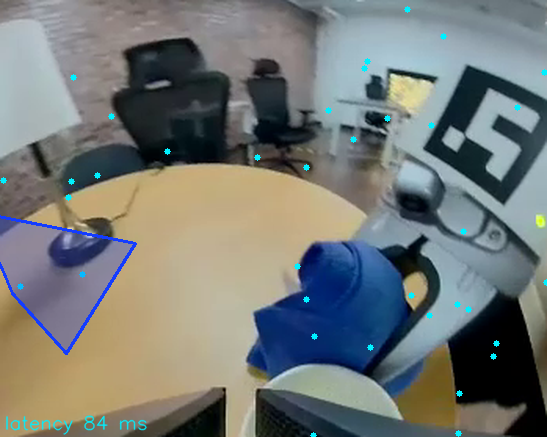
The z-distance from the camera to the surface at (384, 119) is 3917 millimeters.
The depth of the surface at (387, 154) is 3262 millimeters.
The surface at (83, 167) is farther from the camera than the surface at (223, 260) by 583 millimeters.
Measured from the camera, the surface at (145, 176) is 661 millimeters away.
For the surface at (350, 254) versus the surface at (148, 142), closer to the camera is the surface at (350, 254).
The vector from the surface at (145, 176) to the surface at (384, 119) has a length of 4251 millimeters.
